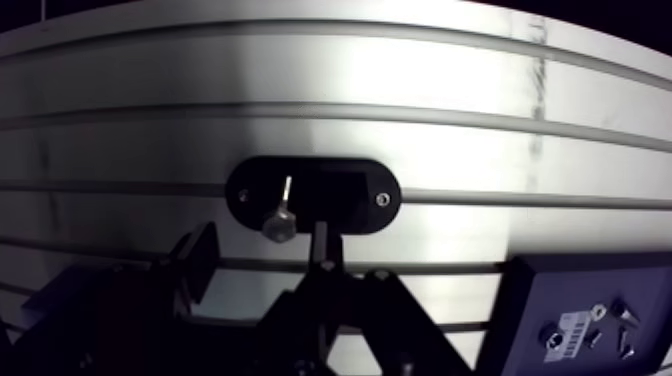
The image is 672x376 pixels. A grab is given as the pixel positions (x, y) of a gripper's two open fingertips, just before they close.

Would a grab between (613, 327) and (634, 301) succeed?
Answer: Yes

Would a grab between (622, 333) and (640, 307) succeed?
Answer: Yes

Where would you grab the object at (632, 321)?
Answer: [[613, 331], [637, 300]]

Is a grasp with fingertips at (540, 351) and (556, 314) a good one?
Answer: Yes

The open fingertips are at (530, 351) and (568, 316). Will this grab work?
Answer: Yes

